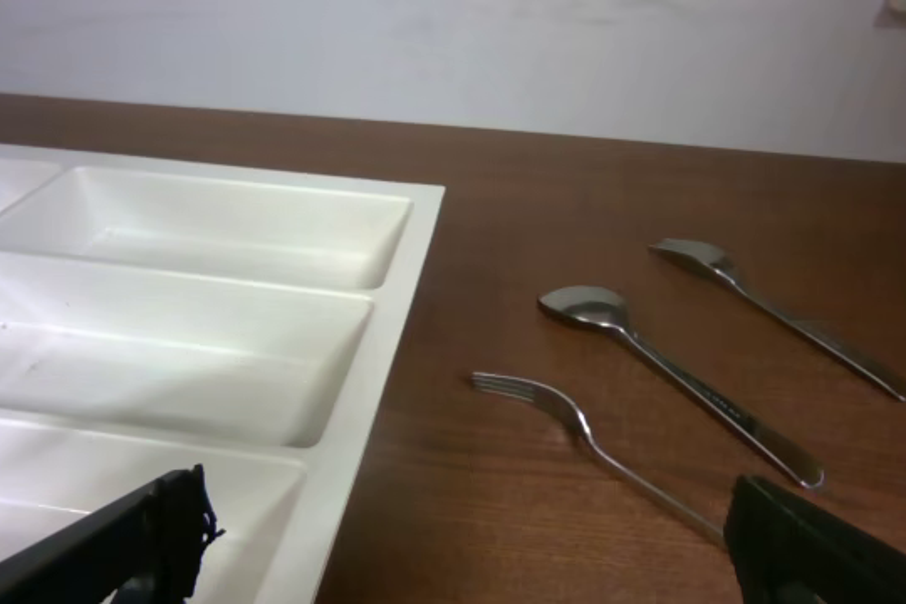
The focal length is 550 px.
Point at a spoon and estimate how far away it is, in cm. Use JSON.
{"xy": [589, 307], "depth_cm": 35.2}
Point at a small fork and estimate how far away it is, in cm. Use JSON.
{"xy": [547, 400], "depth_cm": 30.5}
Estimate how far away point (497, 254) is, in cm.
41.3
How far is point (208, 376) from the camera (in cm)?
30.8
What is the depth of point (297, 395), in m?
0.301
